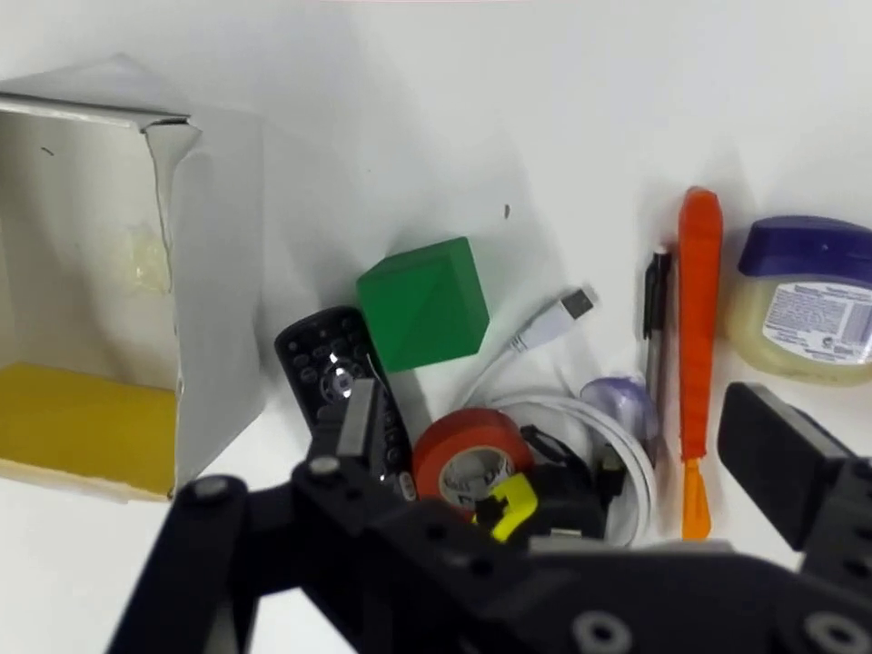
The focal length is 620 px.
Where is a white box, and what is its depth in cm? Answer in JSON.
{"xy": [218, 301], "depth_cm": 30.2}
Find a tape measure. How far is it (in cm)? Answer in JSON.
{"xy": [552, 492], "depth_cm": 32.3}
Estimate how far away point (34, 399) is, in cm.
37.0
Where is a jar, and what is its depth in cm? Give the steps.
Pixel: (822, 318)
Opposite edges: (803, 380), (849, 224)
Apparent span = sqrt((849 - 803)**2 + (380 - 224)**2) = 163 px
True span ~ 6.9 cm
Depth = focal length * true span / apparent span = 620 * 6.9 / 163 = 26.2 cm
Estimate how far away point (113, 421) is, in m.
0.35
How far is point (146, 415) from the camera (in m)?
0.36
